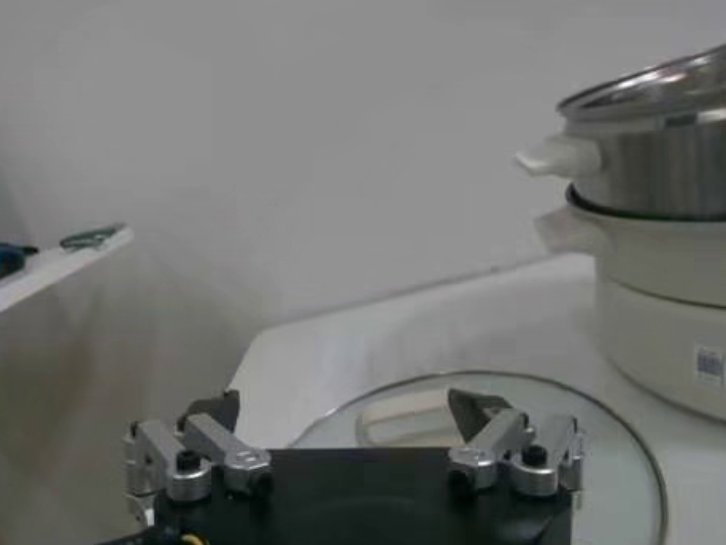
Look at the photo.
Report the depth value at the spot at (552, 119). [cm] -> 67.9 centimeters
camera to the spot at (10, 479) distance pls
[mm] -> 918 millimeters
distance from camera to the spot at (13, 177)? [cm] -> 73.8 centimeters
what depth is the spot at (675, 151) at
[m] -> 0.317 meters
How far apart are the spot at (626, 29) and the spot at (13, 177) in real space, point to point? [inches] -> 33.6 inches
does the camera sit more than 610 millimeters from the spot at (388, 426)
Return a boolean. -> false
